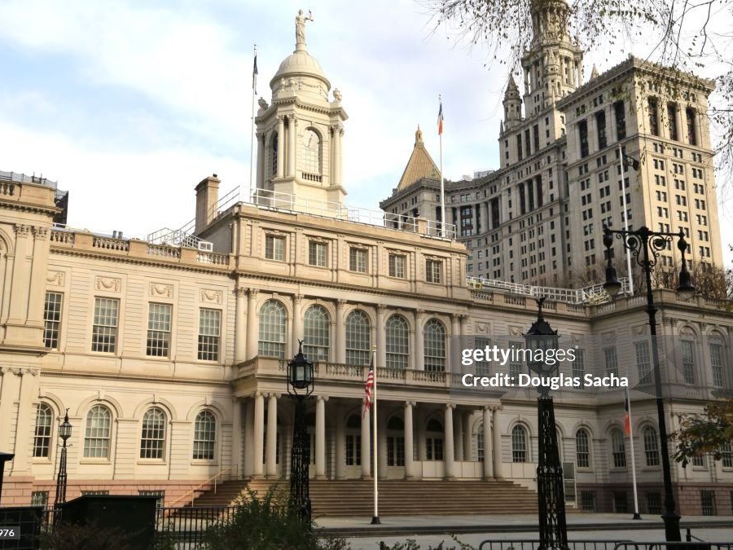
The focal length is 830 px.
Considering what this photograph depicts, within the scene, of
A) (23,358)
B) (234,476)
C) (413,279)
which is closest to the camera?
(23,358)

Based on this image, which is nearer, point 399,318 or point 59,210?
point 59,210

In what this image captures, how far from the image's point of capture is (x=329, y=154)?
56005mm

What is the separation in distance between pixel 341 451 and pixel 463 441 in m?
8.74

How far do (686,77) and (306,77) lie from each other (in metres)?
45.4

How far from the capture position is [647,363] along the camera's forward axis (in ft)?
180

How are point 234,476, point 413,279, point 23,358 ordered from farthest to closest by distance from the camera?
point 413,279 → point 234,476 → point 23,358

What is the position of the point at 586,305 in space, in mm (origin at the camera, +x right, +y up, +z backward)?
(15872, -2170, -59625)

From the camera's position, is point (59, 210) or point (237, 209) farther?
point (237, 209)

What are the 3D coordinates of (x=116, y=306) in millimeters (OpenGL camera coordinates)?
(-13044, -1654, -43151)

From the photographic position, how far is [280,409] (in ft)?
151

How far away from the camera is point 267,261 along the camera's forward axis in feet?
156

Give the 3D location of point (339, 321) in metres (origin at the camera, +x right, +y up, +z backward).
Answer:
(-1.60, -2.73, -48.69)

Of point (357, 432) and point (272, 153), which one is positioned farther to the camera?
point (272, 153)

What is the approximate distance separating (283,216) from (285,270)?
10.6ft

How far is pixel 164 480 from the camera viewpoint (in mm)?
41958

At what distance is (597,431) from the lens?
187 ft

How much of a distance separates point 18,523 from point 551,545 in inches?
377

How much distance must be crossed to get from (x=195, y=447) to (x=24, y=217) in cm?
1446

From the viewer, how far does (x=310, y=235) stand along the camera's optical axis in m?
49.3

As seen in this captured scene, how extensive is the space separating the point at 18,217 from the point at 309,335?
17.1m

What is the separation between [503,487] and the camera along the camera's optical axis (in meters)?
47.5

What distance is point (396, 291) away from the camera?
167 feet
